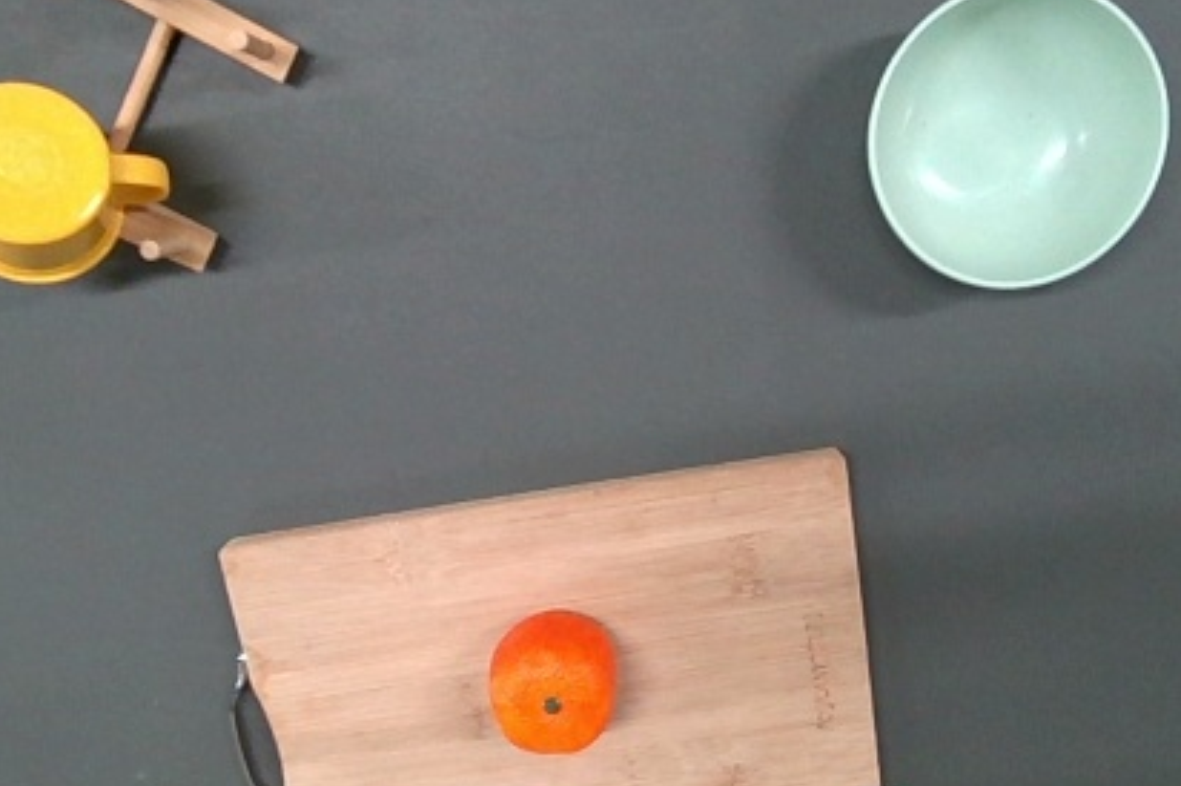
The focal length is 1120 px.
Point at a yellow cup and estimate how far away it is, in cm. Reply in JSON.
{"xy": [35, 190], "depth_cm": 44.9}
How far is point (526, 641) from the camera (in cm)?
55.8
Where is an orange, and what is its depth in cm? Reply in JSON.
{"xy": [557, 661], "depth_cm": 54.3}
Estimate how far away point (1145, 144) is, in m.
0.502
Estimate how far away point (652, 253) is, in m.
0.559
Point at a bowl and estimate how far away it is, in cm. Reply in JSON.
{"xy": [1016, 130], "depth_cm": 53.5}
